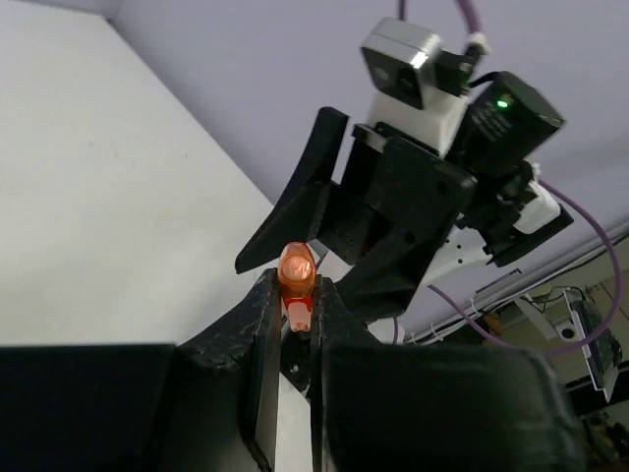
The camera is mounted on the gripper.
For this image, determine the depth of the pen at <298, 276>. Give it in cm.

Approximately 12.4 cm.

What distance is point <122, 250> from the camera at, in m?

Approximately 0.504 m.

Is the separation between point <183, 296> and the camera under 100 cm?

Yes.

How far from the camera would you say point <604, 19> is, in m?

Approximately 0.596 m.

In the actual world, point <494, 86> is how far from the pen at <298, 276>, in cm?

Approximately 20.6 cm.

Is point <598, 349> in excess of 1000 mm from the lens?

No.

